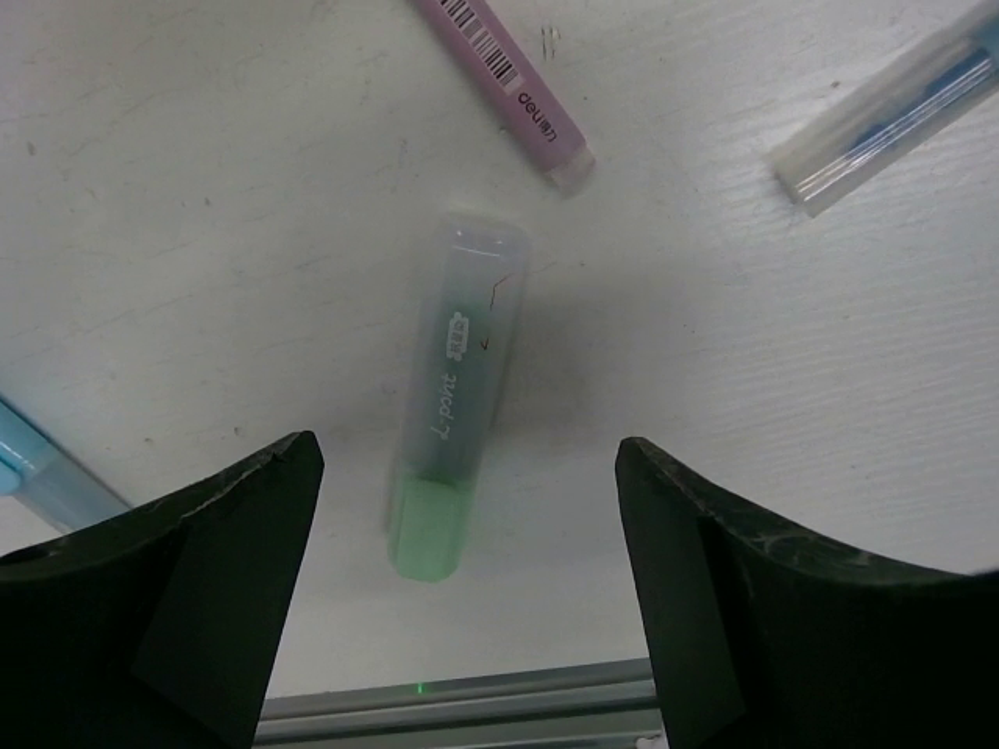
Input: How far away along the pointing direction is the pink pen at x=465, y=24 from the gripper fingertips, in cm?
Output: 5.3 centimeters ahead.
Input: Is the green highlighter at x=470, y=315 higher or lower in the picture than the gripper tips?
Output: In the picture, the green highlighter at x=470, y=315 appears higher than the gripper tips.
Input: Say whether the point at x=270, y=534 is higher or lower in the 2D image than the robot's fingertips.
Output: The point at x=270, y=534 is lower in the 2D image.
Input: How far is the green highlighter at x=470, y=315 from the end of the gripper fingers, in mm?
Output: 34 millimeters, roughly.
